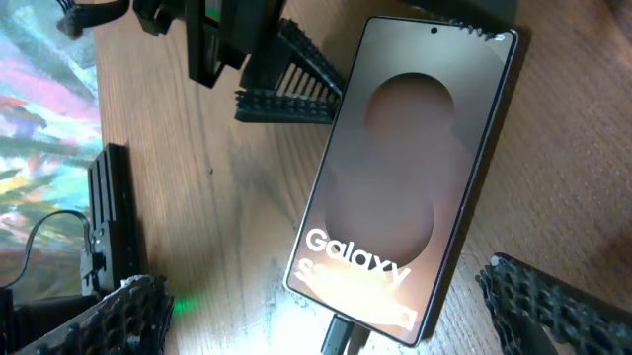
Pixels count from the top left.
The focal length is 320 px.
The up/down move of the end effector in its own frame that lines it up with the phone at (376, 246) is 1.3 in down.
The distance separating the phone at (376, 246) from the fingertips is 3.3 in.
